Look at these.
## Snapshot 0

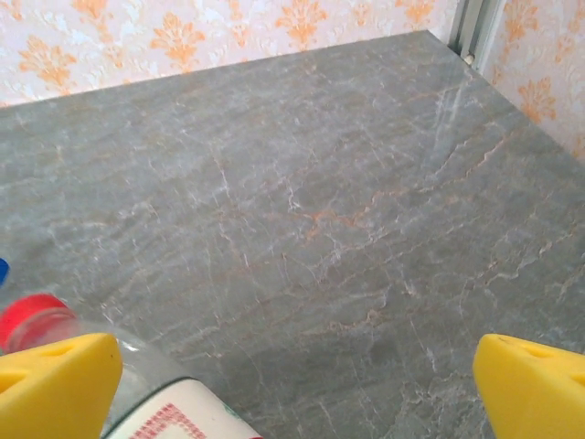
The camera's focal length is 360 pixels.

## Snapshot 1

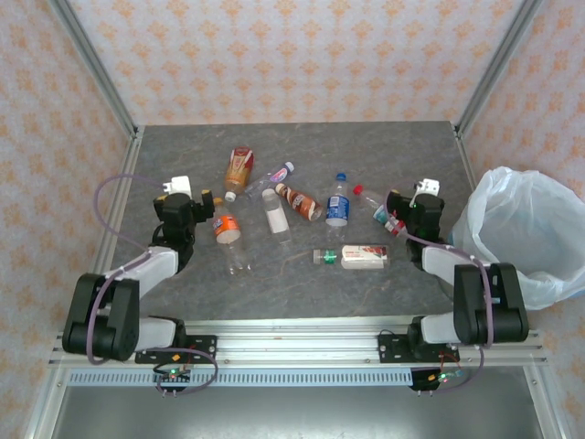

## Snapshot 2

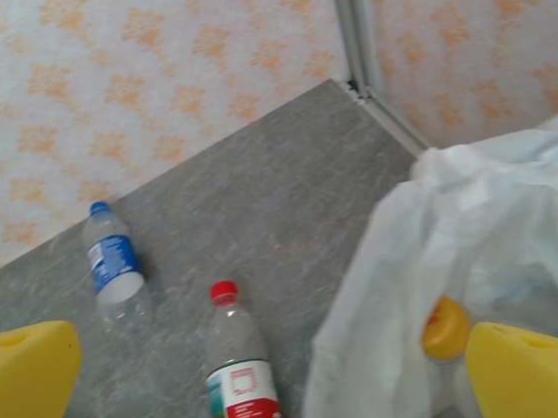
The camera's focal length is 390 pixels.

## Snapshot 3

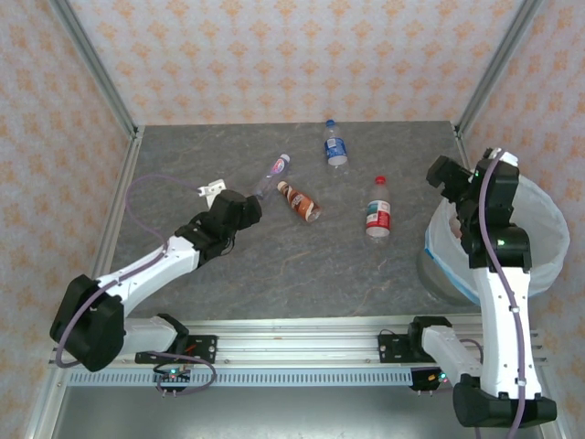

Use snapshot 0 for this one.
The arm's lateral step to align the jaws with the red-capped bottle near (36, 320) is 13 cm left.
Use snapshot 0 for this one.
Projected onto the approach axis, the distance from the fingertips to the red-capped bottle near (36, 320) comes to 7 cm.
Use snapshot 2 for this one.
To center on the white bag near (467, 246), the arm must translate right.
